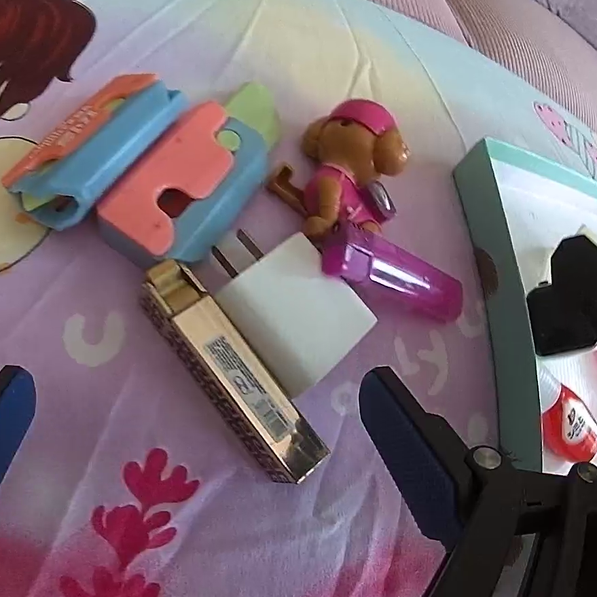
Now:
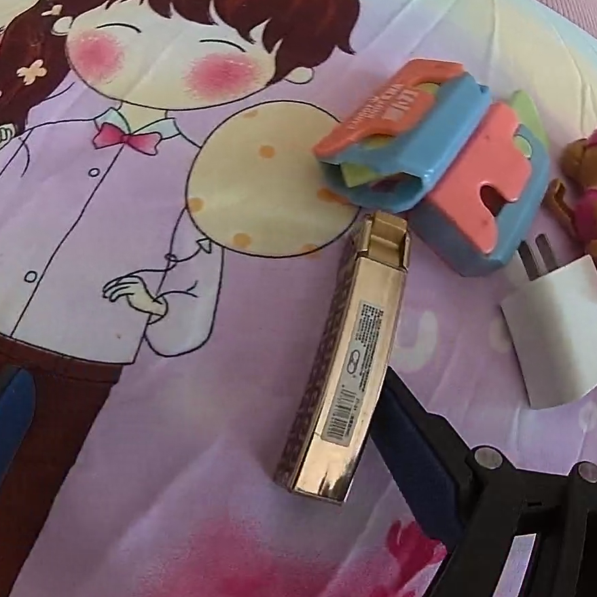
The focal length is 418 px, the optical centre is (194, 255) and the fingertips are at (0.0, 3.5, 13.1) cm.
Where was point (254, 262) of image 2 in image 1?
out of view
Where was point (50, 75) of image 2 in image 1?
out of view
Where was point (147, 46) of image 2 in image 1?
out of view
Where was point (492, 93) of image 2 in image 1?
[208, 93]
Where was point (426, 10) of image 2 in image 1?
[170, 20]
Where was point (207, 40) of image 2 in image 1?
out of view
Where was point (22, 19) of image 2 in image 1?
out of view
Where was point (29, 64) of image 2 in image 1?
out of view
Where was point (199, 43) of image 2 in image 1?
out of view
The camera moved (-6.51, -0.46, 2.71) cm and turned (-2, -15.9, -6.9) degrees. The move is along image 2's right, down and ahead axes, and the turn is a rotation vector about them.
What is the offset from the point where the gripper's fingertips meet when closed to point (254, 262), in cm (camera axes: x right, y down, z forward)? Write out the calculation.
Match in image 1: out of view, so can't triangulate
Depth by eye ~ 12.7 cm
Right of the camera = (x - centre x) * depth / focal length = (254 - 194) * 12.7 / 418 = 1.8 cm
Down from the camera = (y - centre y) * depth / focal length = (262 - 255) * 12.7 / 418 = 0.2 cm
From the fingertips = (right, down, depth) - fingertips = (1.8, 0.2, 12.7) - (0.0, 3.5, 13.1) = (1.8, -3.3, -0.4) cm
Would closing now pinch that exact spot? no
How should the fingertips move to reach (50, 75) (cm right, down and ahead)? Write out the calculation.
Match in image 1: out of view, so can't triangulate
Depth by eye ~ 16.0 cm
Right of the camera ~ -6.2 cm
Down from the camera ~ -7.7 cm
From the fingertips = (right, down, depth) - fingertips = (-6.2, -7.7, 16.0) - (0.0, 3.5, 13.1) = (-6.2, -11.2, 2.9) cm
Would closing now pinch that exact spot? no
